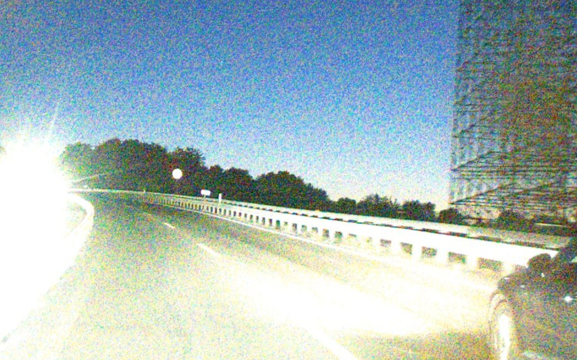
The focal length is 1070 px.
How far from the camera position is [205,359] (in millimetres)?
9600

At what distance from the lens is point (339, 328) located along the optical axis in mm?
12106

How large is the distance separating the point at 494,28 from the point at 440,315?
46326 millimetres

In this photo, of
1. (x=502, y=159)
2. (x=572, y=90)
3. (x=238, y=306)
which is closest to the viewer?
(x=238, y=306)

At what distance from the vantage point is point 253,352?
1014 centimetres

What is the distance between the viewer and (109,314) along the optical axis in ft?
42.5

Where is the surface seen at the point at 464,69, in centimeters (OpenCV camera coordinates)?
(1060, -639, 6592)

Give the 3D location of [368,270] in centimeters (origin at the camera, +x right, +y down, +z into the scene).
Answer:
(153, 169, 2106)

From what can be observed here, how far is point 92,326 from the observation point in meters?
11.7

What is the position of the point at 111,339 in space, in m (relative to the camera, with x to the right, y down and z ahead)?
(-1.79, 1.54, 10.69)

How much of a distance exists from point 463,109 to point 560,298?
2313 inches

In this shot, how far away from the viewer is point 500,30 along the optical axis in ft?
189

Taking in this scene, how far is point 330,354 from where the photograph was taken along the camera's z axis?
1011cm

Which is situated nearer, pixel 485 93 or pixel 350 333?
pixel 350 333

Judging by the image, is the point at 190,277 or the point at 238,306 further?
the point at 190,277

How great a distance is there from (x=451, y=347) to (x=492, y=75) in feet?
159

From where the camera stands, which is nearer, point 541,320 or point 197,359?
point 541,320

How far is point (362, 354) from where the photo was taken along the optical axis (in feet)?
33.5

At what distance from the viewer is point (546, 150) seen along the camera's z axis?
5260 centimetres

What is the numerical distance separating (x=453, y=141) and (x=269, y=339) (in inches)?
2285

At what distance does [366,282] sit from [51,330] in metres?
8.25

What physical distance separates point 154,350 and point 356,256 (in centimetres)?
1601

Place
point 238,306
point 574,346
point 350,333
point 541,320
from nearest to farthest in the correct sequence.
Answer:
point 574,346
point 541,320
point 350,333
point 238,306
